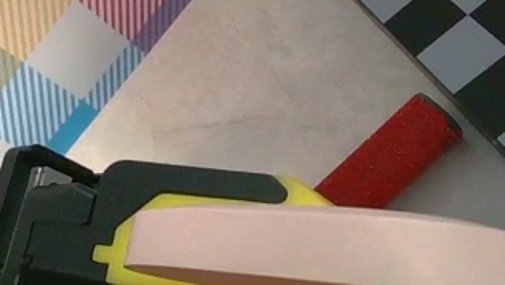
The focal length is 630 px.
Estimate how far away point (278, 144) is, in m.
0.493
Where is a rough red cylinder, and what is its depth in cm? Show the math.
Pixel: (389, 156)
Edges: (369, 138), (411, 184)
Apparent size = √((411 - 369)² + (184 - 138)²) = 62 px
Real size ≈ 3.8 cm
Depth = focal length × real size / apparent size = 630 × 3.8 / 62 = 38.6 cm
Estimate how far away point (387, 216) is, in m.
0.068
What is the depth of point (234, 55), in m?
0.575
